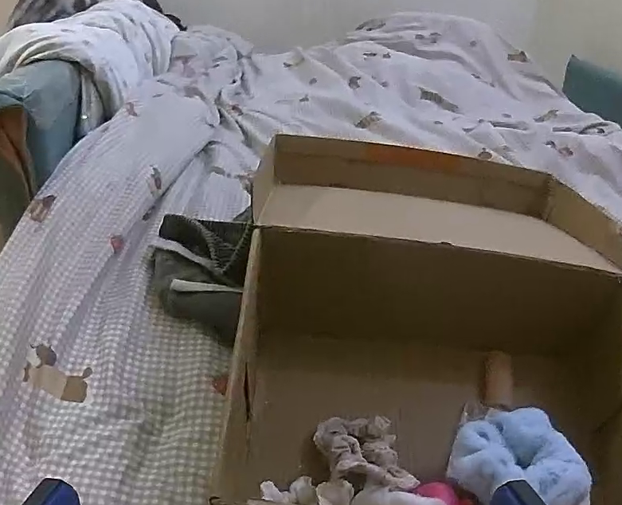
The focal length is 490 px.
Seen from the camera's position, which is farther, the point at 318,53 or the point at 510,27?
the point at 510,27

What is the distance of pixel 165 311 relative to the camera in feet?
1.40

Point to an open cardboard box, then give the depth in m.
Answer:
(440, 306), 0.357 m

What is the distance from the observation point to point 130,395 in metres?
0.35

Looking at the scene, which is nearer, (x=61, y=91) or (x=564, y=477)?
(x=564, y=477)

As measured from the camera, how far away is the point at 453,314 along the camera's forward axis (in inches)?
14.26

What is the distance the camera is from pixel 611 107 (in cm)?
130.9

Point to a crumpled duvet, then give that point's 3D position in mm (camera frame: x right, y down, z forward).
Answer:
[369, 75], at (152, -459, 1202)

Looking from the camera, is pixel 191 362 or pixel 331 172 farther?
pixel 331 172

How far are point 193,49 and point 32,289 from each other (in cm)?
103.4

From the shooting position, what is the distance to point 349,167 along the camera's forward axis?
0.48 m

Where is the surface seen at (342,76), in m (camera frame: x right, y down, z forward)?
(0.083, -0.449, 1.193)

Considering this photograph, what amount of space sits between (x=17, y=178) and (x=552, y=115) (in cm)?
119.9

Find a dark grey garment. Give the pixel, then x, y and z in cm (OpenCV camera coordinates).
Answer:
[203,273], at (-10.0, 1.9, 45.0)

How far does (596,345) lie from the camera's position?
1.157ft

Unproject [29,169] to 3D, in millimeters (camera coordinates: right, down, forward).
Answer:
(-318, -108, 493)

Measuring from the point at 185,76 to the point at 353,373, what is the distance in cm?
99.7

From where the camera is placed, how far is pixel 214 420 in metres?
0.33

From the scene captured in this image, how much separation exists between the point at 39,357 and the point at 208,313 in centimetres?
15.2

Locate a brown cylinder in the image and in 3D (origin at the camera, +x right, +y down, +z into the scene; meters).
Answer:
(496, 373), at (0.153, 0.094, 0.371)

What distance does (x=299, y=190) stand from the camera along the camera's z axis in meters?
0.45
